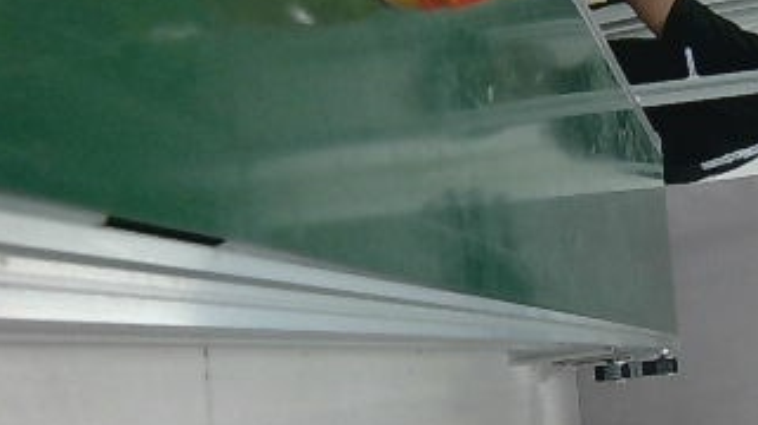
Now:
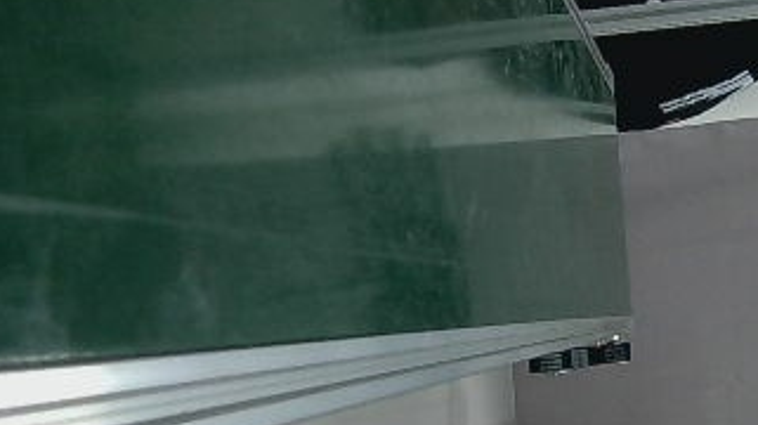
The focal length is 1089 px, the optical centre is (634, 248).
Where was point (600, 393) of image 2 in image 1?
[653, 404]
